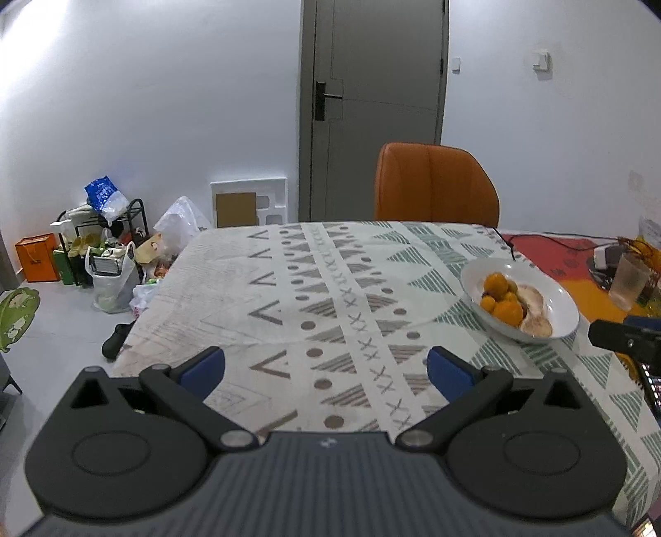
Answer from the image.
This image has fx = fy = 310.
From where the picture was taken, the orange chair at (434, 184) is about 37.4 inches away.
From where the picture was taken, the surface at (263, 333) is about 14.5 inches away.
From where the picture was taken, the grey door at (372, 103) is about 63.6 inches away.
From where the picture was taken, the plate at (558, 302) is about 15.7 inches away.
From where the picture was taken, the surface at (288, 193) is about 71.2 inches away.
From where the picture was taken, the surface at (238, 338) is about 13.9 inches away.
Of the pair the surface at (553, 100) and the surface at (219, 31), the one farther out is the surface at (219, 31).
Taking depth into account, the orange chair at (434, 184) and the surface at (288, 193) are 41.8 inches apart.
